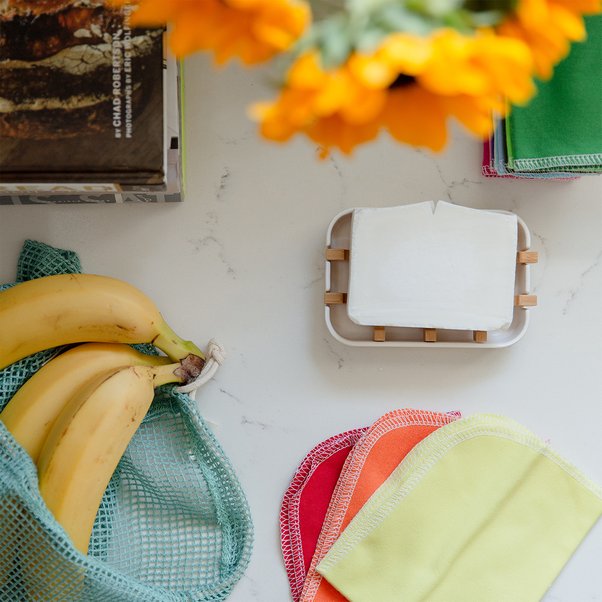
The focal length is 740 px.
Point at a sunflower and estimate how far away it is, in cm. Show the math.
Location: (401, 91)
Opposite edges: (254, 115), (531, 67)
Span in pixels = √((531 − 254)² + (115 − 67)²) = 281 px
Actual span ≈ 9.8 cm
Depth = focal length × actual span ÷ span in pixels = 740 × 9.8 ÷ 281 = 25.8 cm
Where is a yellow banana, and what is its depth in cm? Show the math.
Location: (93, 443)
Opposite edges: (55, 517), (134, 366)
Span in pixels = √((134 − 55)² + (517 − 366)²) = 170 px
Actual span ≈ 10.0 cm
Depth = focal length × actual span ÷ span in pixels = 740 × 10.0 ÷ 170 = 43.5 cm
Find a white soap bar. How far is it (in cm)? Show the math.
Location: (432, 267)
Opposite edges: (350, 264), (515, 269)
Span in pixels = √((515 − 350)² + (269 − 264)²) = 165 px
Actual span ≈ 10.6 cm
Depth = focal length × actual span ÷ span in pixels = 740 × 10.6 ÷ 165 = 47.5 cm
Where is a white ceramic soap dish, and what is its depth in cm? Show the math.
Location: (416, 335)
Opposite edges: (324, 295), (535, 305)
Span in pixels = √((535 − 324)² + (305 − 295)²) = 211 px
Actual span ≈ 14.5 cm
Depth = focal length × actual span ÷ span in pixels = 740 × 14.5 ÷ 211 = 50.9 cm
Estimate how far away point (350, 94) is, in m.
0.255
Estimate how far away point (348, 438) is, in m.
0.508
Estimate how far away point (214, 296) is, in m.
0.509
